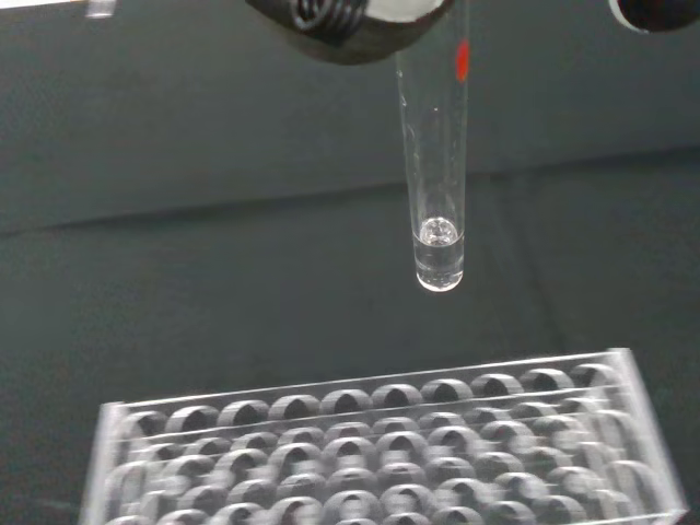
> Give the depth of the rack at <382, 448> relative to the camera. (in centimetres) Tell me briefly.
From the viewpoint of this photo, the rack at <382, 448> is 36.5 cm away.
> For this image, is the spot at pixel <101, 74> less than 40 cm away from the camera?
no
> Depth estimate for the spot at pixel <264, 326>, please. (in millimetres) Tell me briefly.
The spot at pixel <264, 326> lies at roughly 434 mm from the camera.
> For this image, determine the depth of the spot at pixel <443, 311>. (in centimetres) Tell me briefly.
Looking through the camera, the spot at pixel <443, 311> is about 43.4 cm away.
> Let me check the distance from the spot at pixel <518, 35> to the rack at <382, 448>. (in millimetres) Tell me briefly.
distance from the spot at pixel <518, 35> to the rack at <382, 448> is roughly 430 mm
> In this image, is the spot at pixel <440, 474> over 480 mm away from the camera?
no
